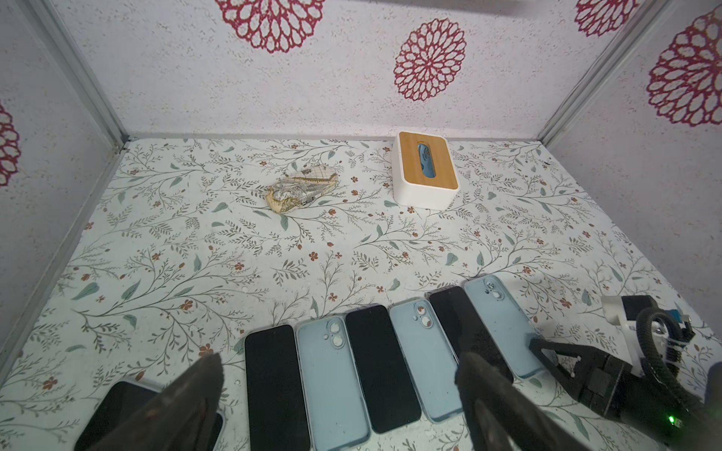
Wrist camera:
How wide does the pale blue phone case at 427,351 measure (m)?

0.076 m

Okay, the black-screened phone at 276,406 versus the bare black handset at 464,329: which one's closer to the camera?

The black-screened phone

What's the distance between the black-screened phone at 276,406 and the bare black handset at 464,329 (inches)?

11.6 in

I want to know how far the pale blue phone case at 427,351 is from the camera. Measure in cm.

38.2 cm

